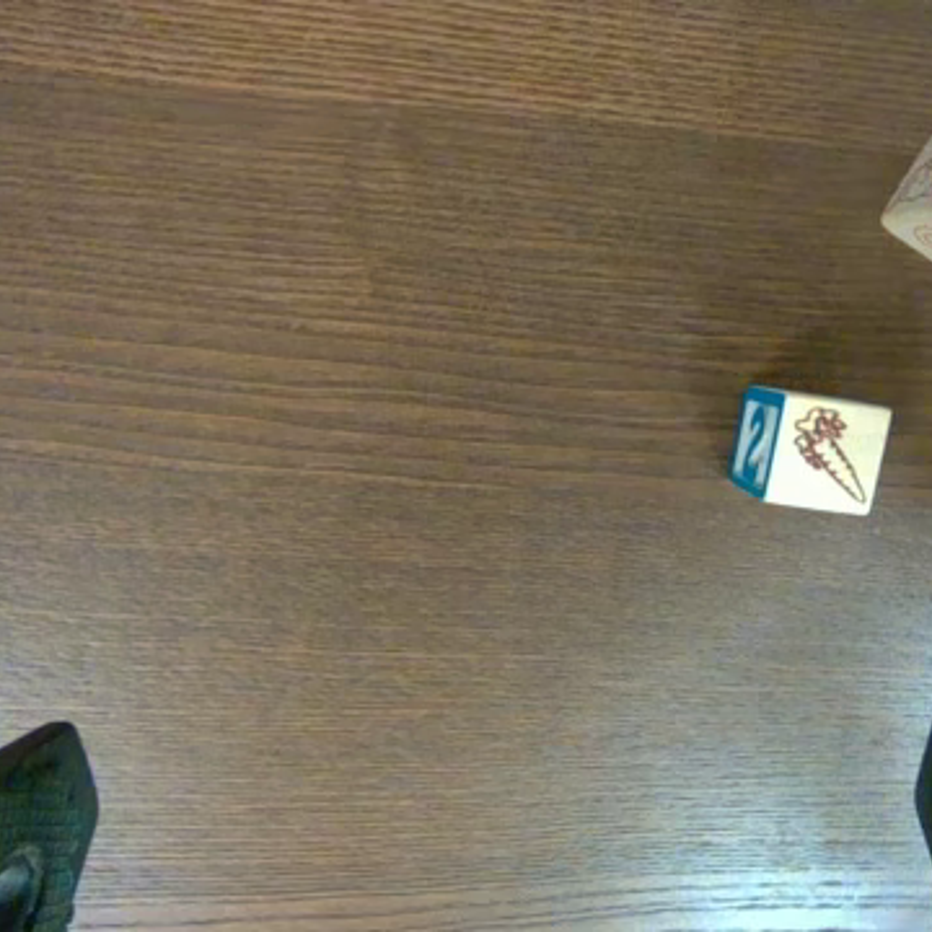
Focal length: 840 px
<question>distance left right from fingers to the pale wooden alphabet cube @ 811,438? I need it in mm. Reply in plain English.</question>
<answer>Maybe 81 millimeters to the right.</answer>
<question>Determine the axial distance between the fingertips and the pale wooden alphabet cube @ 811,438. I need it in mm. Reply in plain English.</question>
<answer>The pale wooden alphabet cube @ 811,438: 134 millimeters.</answer>
